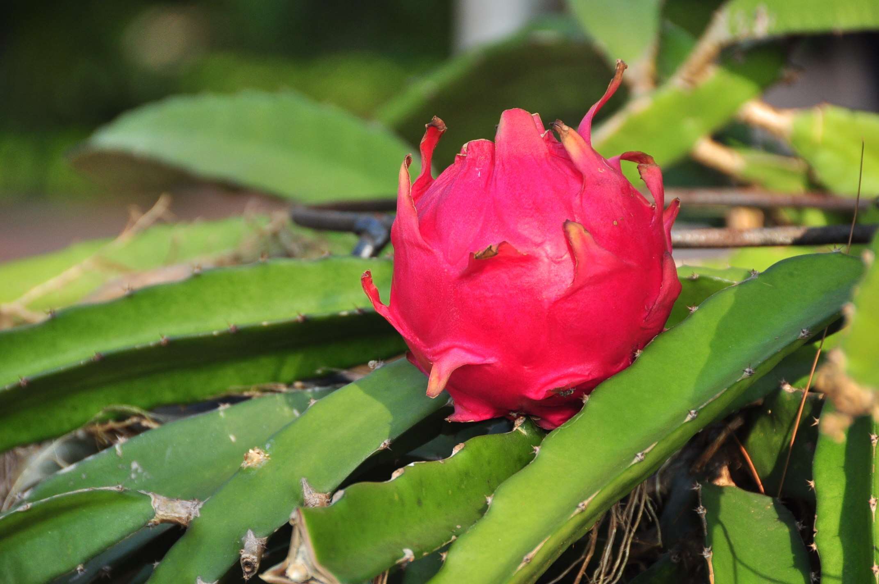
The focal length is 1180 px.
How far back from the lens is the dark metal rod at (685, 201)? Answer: I'd say 42.5 cm.
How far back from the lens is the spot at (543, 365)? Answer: I'd say 26.4 cm.
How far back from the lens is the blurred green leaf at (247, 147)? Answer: I'd say 53.5 cm.
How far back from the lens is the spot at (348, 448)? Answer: I'd say 28.0 cm.
